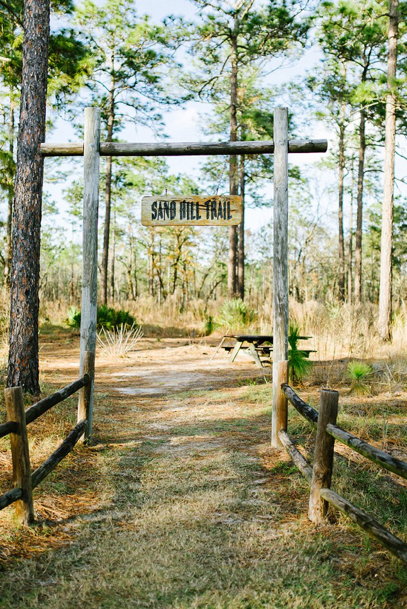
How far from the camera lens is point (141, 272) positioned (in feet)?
116

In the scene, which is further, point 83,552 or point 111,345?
point 111,345

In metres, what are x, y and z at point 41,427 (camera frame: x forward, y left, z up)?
(5.15, 1.56, -1.18)

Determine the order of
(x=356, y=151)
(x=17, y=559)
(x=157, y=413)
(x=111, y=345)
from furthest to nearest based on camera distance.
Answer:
(x=356, y=151)
(x=111, y=345)
(x=157, y=413)
(x=17, y=559)

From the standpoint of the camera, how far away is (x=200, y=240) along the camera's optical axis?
28.7 metres

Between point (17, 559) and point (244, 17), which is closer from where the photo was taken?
point (17, 559)

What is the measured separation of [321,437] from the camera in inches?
132

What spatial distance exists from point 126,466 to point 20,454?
139cm

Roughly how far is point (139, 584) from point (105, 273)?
1628cm

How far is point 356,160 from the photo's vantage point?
2523 cm

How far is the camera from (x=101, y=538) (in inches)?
126

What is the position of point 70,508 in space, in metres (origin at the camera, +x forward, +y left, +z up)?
(3.64, 0.90, -1.38)

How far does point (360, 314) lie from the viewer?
11.6m

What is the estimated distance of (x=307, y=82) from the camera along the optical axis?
19139mm

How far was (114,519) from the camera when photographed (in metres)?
3.47

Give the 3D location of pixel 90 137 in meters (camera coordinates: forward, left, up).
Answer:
(4.87, 1.04, 1.54)

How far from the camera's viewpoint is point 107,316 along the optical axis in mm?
13945

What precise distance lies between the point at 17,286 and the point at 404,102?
30.7ft

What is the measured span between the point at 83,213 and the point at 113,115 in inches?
571

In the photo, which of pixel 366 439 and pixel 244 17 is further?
pixel 244 17

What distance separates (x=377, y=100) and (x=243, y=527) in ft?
37.0

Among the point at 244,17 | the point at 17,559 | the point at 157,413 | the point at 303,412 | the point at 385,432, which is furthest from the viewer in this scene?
the point at 244,17

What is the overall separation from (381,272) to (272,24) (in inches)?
343
